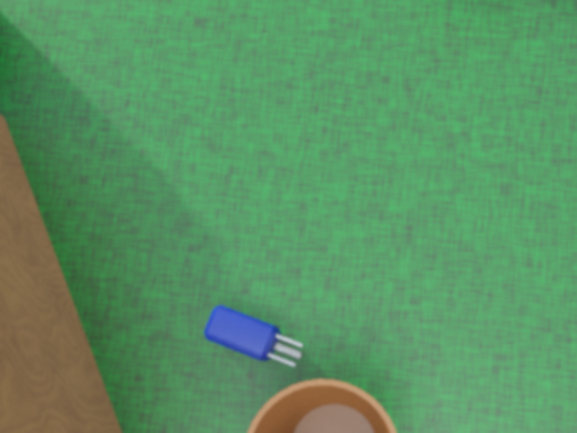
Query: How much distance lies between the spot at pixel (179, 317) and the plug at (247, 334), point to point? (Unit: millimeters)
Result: 60
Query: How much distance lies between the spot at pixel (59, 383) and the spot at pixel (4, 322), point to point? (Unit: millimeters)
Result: 56
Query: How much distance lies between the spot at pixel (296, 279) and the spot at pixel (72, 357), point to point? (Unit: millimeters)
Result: 147
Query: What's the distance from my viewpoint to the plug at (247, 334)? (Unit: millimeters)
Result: 535
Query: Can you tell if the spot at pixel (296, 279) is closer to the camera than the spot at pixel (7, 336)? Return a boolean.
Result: False
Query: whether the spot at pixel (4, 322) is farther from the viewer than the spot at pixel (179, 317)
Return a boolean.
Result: False
